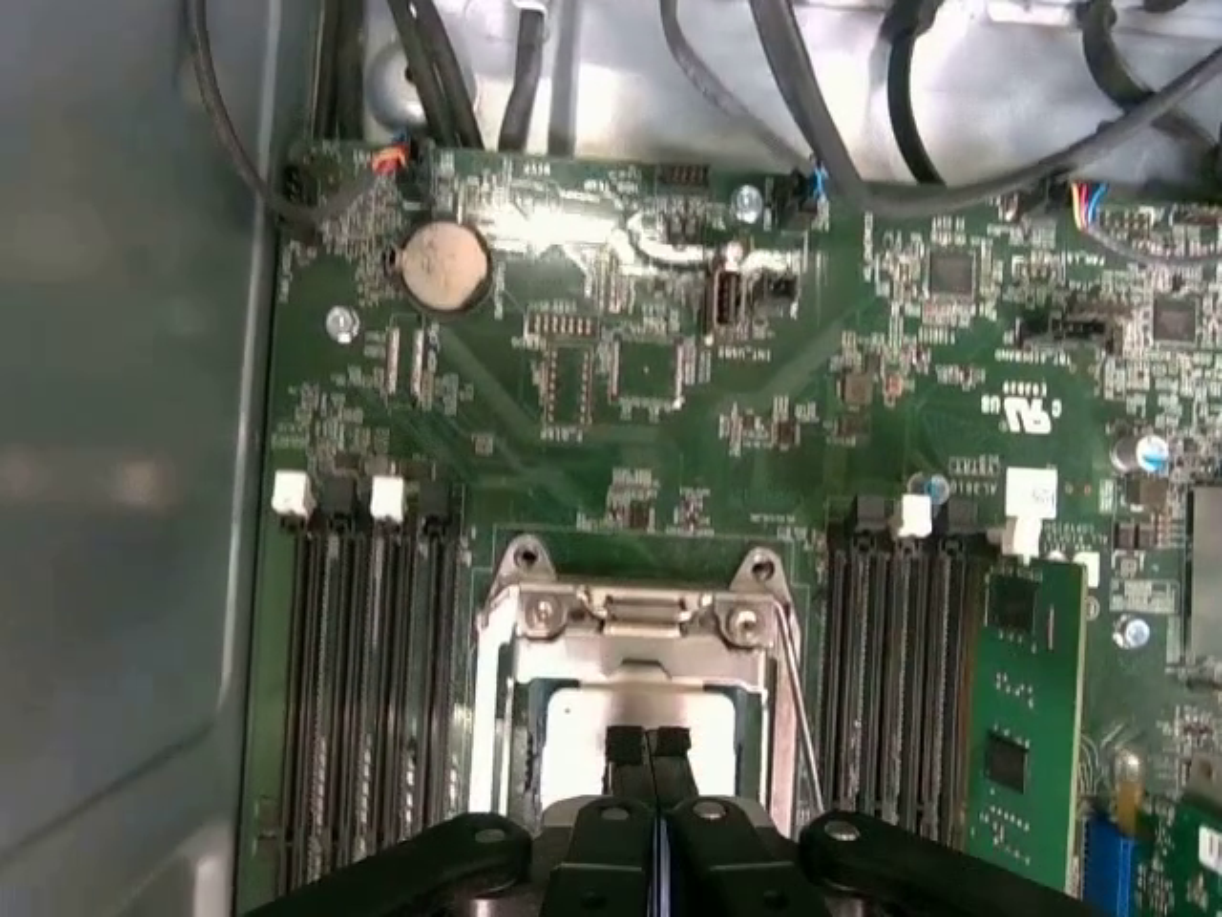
Give your best guess for how wide the round coin battery is. A rough figure will do.
2cm
How far away from the viewer does the cover sit?
A: 8cm B: 17cm C: 37cm D: 78cm
B: 17cm
Estimate the camera's range to the chip.
A: 41cm B: 11cm C: 17cm D: 26cm
C: 17cm
